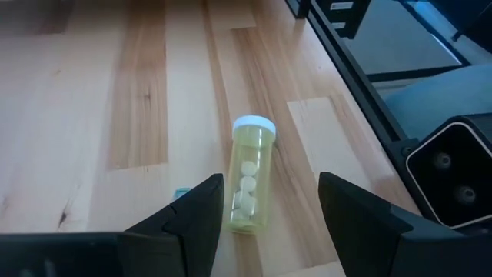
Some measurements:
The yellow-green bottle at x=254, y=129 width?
2.4 centimeters
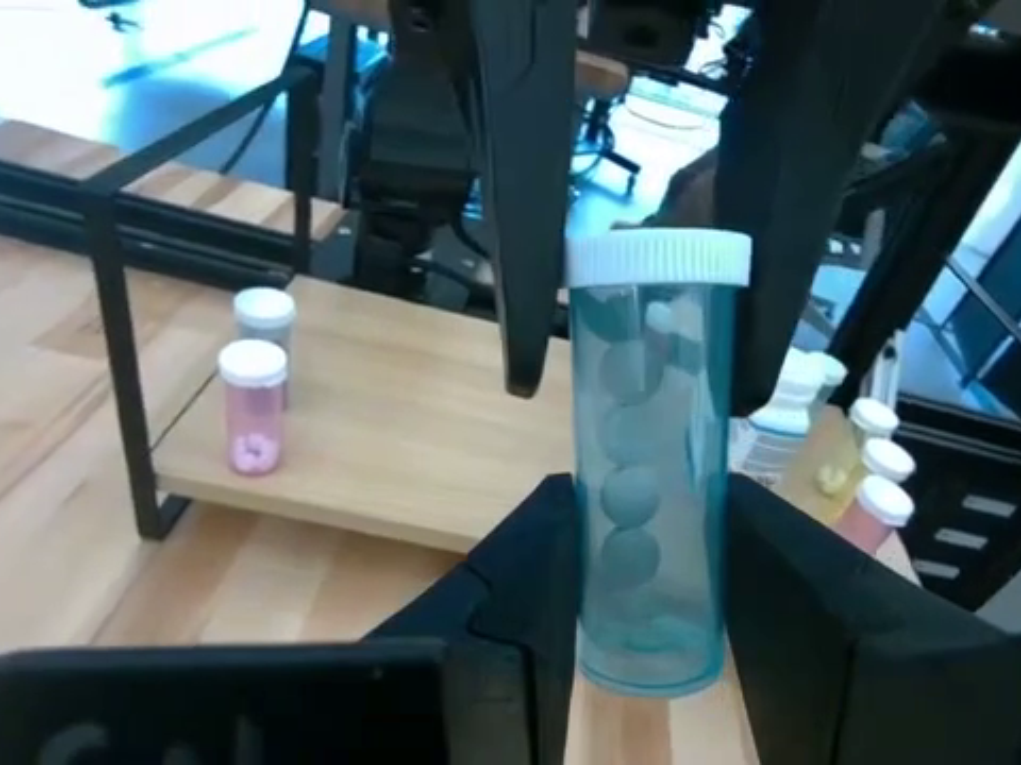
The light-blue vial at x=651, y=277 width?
2.0 centimeters
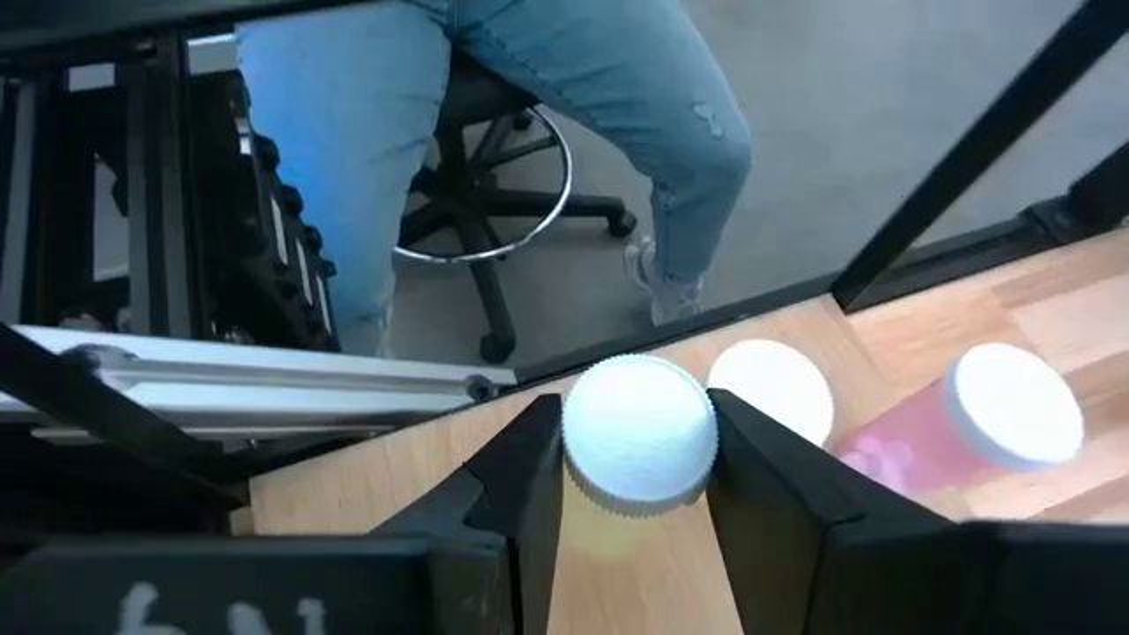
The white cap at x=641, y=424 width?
2.5 centimeters
